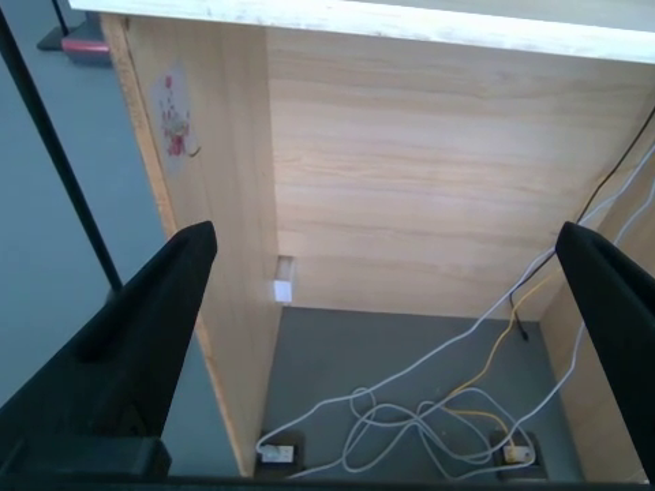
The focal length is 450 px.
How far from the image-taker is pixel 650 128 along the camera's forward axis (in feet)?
2.77

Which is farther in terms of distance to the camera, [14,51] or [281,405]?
[281,405]

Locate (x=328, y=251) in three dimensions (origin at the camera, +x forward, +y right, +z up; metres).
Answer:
(1.158, 0.005, -0.017)

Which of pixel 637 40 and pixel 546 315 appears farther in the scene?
pixel 546 315

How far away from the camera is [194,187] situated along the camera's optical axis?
44.8 cm

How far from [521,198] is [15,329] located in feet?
3.99

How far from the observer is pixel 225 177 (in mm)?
570

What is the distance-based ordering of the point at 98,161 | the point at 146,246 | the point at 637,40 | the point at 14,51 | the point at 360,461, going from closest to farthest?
the point at 637,40
the point at 14,51
the point at 360,461
the point at 146,246
the point at 98,161

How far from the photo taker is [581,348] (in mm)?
1090

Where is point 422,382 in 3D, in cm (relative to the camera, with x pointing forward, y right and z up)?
(117.9, 24.9, -35.8)

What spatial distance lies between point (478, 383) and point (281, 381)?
510 millimetres

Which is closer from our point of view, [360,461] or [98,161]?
[360,461]

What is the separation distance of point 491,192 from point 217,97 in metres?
0.69

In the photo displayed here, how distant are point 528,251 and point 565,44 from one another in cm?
95.1

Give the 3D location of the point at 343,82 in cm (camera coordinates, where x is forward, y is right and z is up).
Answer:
(84.2, 3.1, 29.5)

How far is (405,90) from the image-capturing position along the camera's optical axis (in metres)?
0.84

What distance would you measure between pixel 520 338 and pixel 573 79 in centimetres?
73.2

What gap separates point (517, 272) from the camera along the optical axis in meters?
1.18

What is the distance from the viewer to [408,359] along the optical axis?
122.0 centimetres

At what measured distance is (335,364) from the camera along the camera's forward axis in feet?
3.96

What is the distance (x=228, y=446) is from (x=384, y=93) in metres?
0.81

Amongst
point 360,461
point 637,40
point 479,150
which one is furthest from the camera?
point 360,461

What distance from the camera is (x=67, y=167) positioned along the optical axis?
82.5cm
